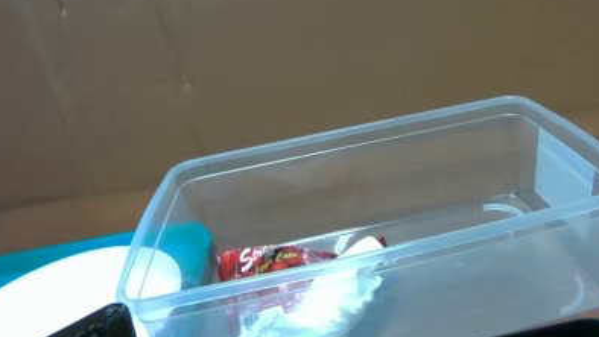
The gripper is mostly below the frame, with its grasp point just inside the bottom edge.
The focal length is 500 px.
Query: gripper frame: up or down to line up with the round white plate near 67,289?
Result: down
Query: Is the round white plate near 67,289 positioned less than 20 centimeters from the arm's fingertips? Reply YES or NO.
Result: NO
